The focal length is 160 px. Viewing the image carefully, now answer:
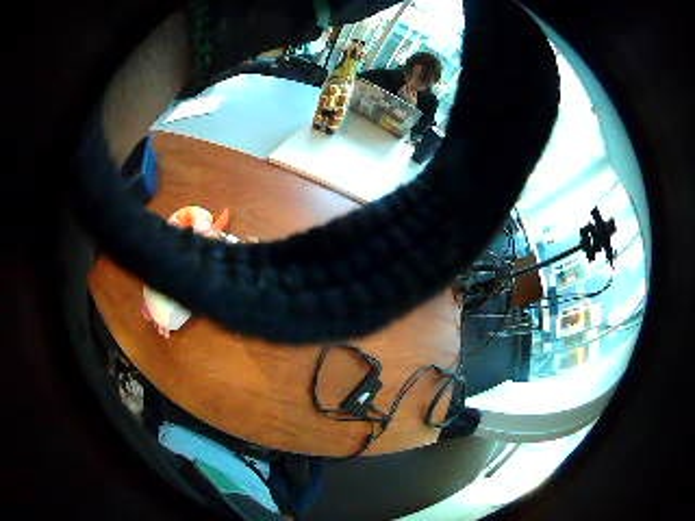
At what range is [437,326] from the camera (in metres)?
0.411

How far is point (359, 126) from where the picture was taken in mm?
596

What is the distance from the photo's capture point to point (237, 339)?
0.752 ft

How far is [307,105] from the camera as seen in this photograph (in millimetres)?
576

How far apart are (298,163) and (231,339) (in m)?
0.447

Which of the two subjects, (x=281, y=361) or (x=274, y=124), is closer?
(x=281, y=361)

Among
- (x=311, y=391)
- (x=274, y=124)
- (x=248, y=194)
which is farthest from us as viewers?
(x=274, y=124)

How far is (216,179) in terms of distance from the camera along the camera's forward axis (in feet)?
1.035

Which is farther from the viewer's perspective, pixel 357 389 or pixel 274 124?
pixel 274 124

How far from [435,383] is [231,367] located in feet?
1.597

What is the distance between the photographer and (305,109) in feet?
1.827

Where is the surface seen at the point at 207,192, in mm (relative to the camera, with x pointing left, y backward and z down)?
(352, -296, -143)

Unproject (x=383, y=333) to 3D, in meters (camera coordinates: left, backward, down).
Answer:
(-0.070, -0.346, 0.188)

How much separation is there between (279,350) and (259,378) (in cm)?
6.9

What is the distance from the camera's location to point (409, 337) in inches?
14.43

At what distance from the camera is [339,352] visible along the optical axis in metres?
0.292

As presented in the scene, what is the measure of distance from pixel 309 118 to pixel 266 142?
0.248 meters

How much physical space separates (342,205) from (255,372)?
0.421m

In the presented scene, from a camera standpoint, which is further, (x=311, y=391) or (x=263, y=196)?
(x=263, y=196)

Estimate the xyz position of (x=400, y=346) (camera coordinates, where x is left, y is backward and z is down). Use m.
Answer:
(-0.115, -0.349, 0.229)

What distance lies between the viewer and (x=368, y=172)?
0.486 meters

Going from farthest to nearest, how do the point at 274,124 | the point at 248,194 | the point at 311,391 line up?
the point at 274,124
the point at 248,194
the point at 311,391

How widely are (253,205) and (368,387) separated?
1.540ft
